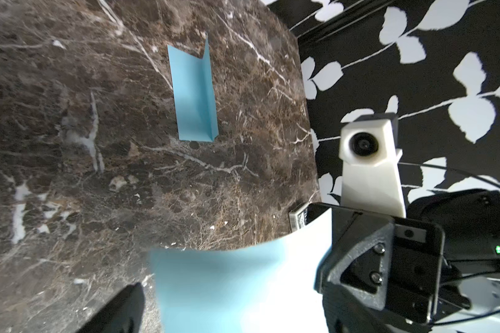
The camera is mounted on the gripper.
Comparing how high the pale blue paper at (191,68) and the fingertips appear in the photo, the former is higher.
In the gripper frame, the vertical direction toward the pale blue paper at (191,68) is up.
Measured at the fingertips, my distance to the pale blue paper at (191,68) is 0.29 meters.
